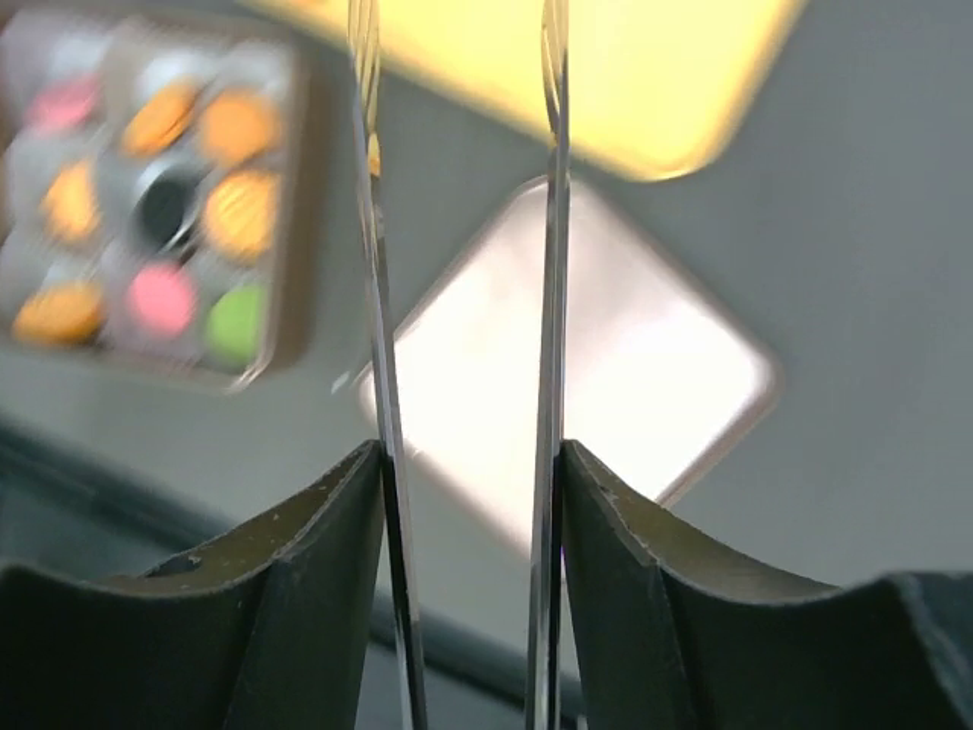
Input: The yellow tray @ column 666, row 72 stays where it is. Does the green cookie need to be moved left or right to reach it?
Output: Right.
Input: For moving the green cookie to the yellow tray @ column 666, row 72, state the direction in the image: up or down.
Output: Up.
